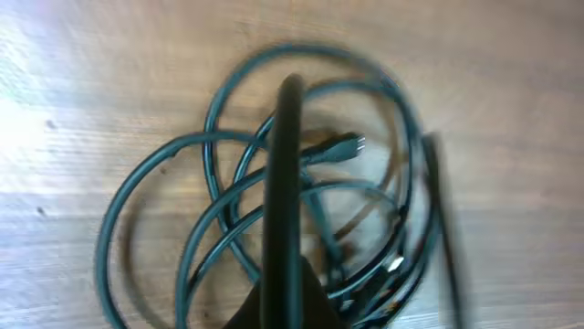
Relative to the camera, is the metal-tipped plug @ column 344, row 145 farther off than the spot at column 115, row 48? Yes.
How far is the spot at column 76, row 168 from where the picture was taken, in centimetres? ~13.9 cm.
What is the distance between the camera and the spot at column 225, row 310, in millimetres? ~171 mm.
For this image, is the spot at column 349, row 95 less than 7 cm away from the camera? No.
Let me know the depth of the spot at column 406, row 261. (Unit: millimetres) ~207 mm.
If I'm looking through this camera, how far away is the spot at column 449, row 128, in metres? ~0.211 m.
